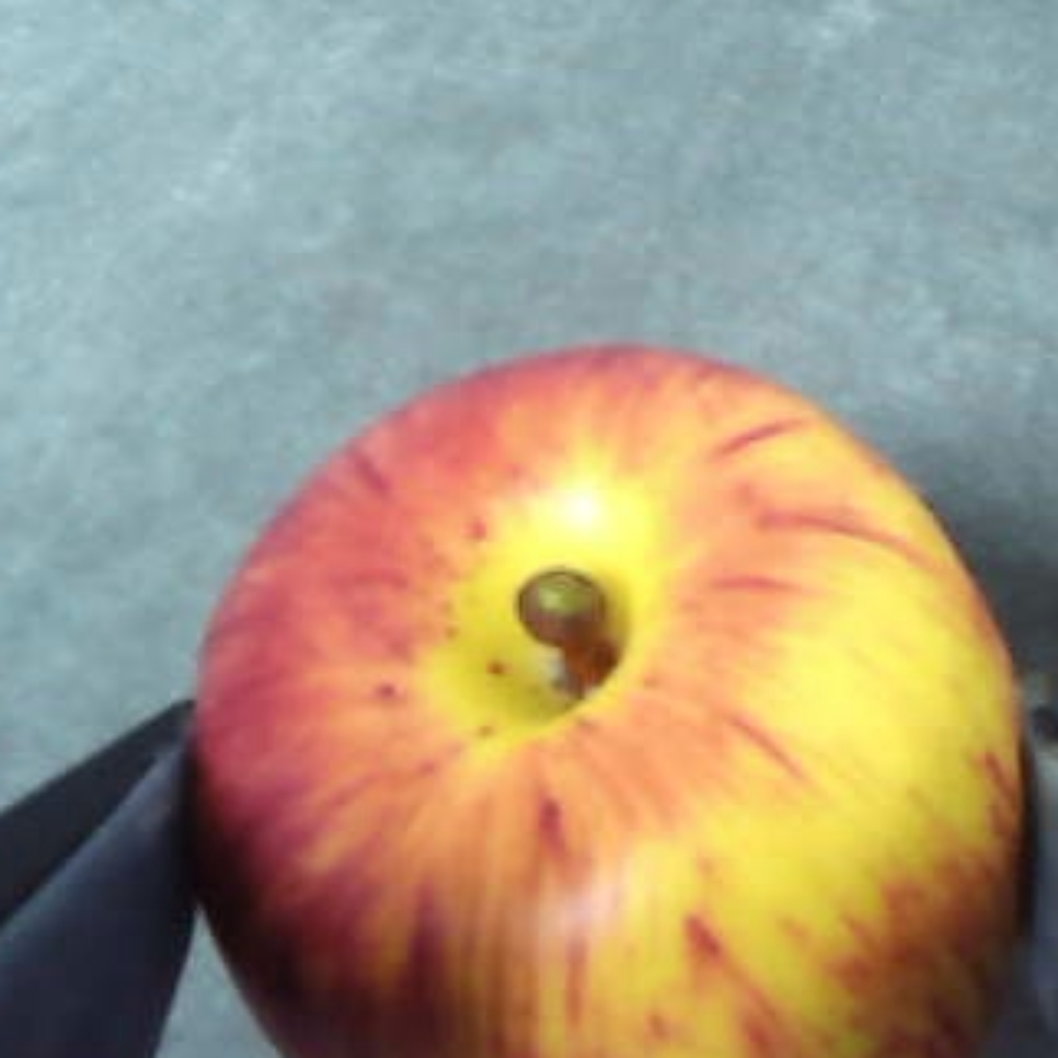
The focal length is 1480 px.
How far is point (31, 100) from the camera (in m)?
0.28
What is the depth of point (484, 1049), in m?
0.10
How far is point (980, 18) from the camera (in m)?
0.23
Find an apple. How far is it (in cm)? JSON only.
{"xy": [609, 734], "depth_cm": 10.5}
